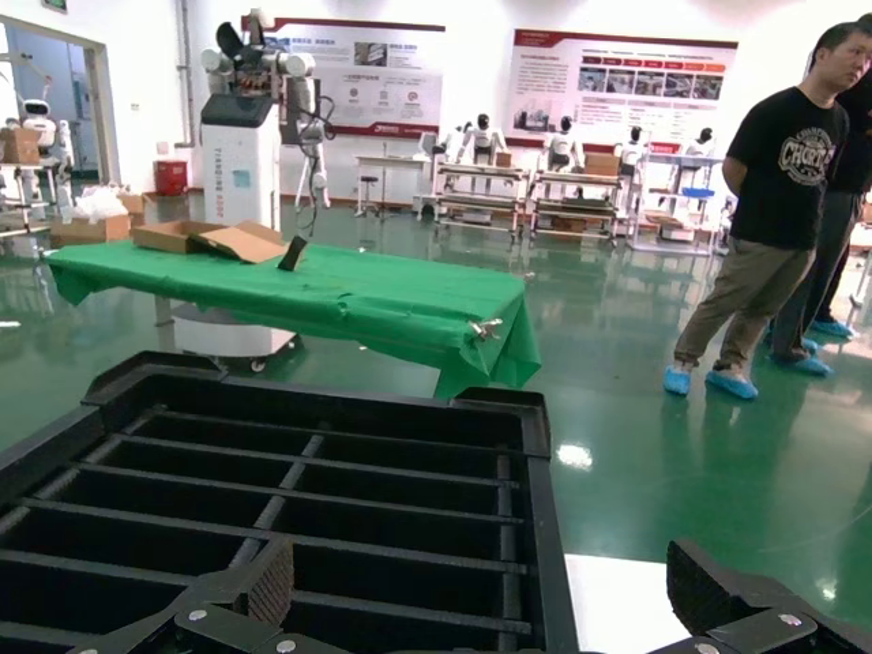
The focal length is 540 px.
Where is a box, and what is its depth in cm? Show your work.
Pixel: (19, 142)
Opposite edges: (19, 128), (19, 162)
Apparent size = 162 - 128 = 34 px
True size ≈ 25.8 cm
Distance from the camera = focal length × true size / apparent size = 540 × 25.8 / 34 = 409.8 cm
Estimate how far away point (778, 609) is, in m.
0.105
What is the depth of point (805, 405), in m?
2.583
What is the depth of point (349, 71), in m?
6.137
